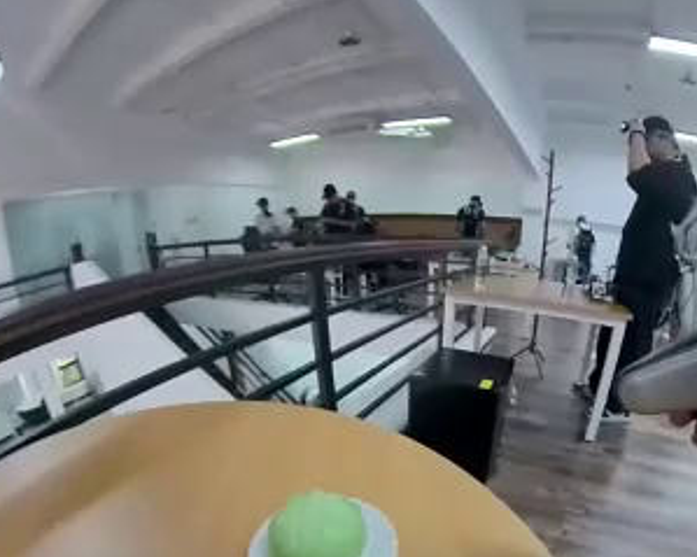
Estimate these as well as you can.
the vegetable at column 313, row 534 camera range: 0.26 m.
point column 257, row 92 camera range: 6.01 m.
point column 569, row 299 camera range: 1.68 m.
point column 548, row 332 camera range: 3.56 m.
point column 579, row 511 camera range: 1.03 m.
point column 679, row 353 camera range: 0.14 m.
